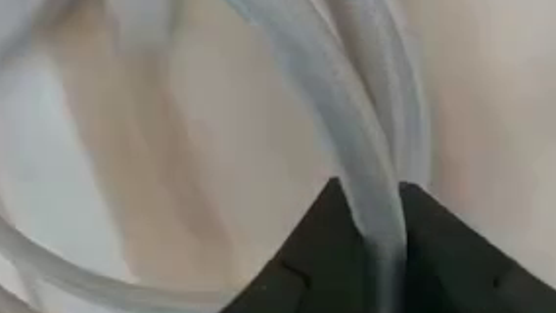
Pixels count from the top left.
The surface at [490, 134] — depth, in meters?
0.169m

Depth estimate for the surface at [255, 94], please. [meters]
0.186m

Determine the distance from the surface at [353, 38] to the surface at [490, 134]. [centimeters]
9.1cm

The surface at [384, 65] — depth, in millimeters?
92mm

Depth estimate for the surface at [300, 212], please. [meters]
0.192m

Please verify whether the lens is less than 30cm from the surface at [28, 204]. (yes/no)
yes

